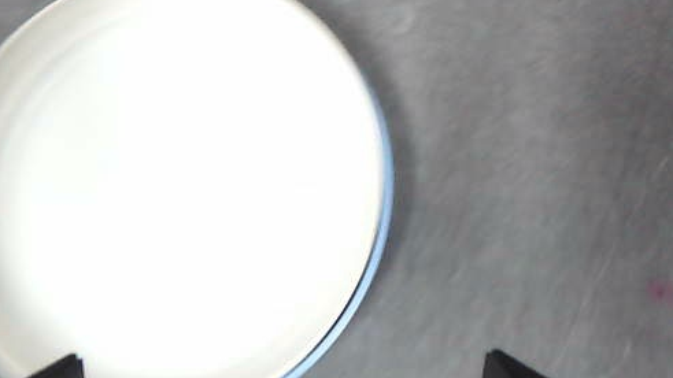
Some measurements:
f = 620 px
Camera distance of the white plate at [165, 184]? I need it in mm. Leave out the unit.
312
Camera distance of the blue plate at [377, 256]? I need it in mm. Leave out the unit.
263
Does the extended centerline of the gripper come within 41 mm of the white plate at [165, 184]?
no
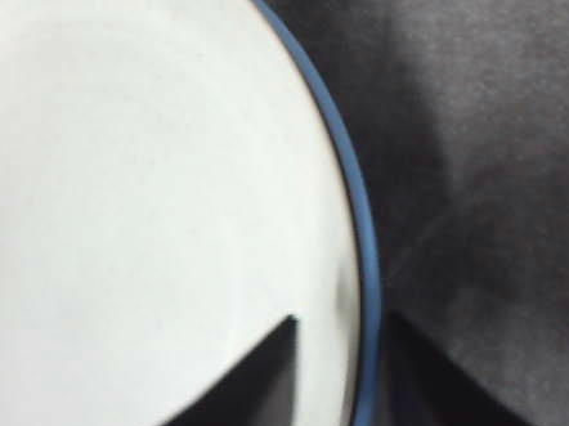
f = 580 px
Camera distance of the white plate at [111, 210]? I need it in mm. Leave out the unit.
171
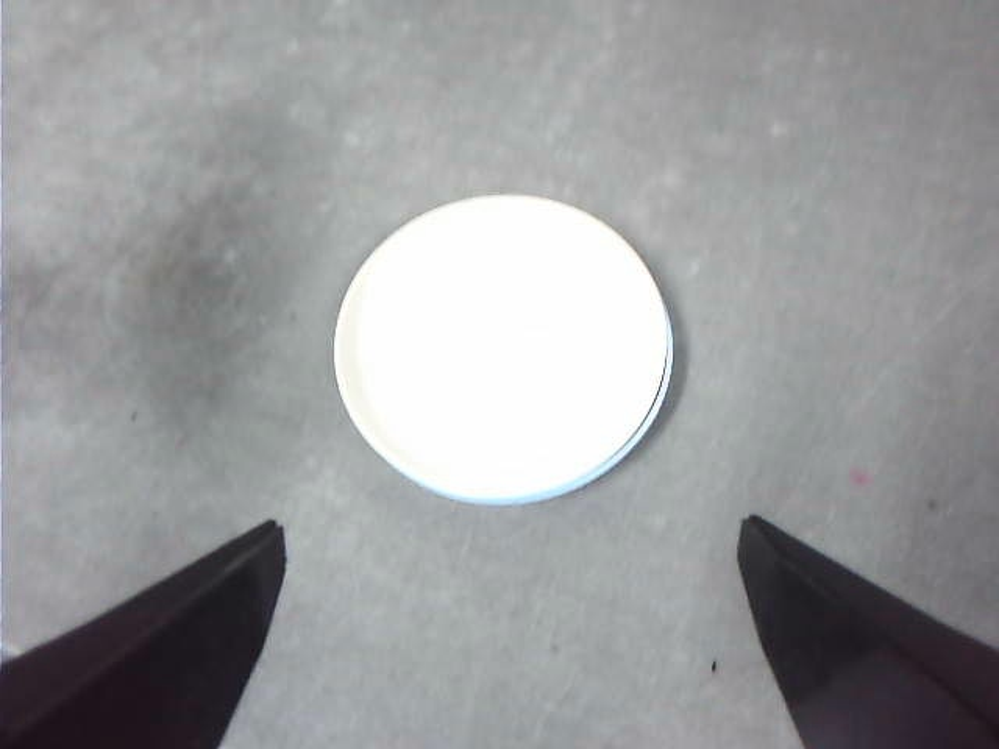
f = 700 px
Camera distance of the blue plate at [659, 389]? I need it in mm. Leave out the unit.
412
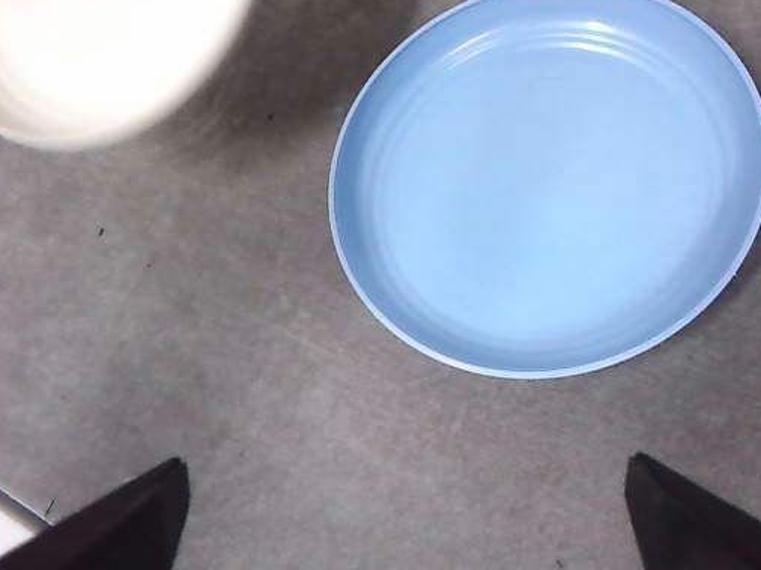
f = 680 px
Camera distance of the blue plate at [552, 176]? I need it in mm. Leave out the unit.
335
